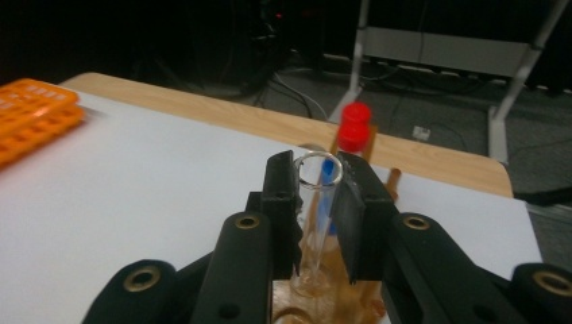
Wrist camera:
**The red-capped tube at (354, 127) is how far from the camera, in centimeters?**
About 19.5 centimeters.

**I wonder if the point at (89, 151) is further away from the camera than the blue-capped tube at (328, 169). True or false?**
True.

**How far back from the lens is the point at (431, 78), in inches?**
About 74.4 inches.

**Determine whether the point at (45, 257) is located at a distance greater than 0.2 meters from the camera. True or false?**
True.

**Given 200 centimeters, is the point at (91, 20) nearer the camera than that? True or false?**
True.

